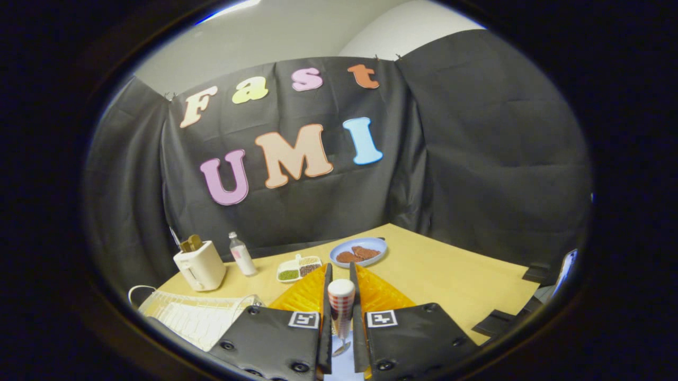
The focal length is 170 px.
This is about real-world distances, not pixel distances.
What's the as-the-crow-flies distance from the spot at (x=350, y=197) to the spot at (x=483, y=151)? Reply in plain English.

A straight line from the spot at (x=350, y=197) to the spot at (x=483, y=151) would be 79.1 centimeters long.

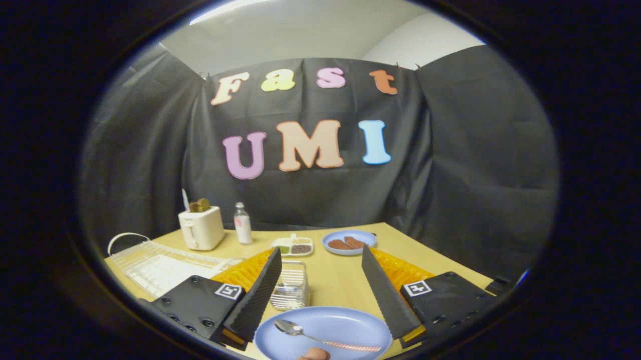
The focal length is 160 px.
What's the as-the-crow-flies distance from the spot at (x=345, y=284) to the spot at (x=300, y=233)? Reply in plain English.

A straight line from the spot at (x=345, y=284) to the spot at (x=300, y=233) would be 42.8 centimeters long.

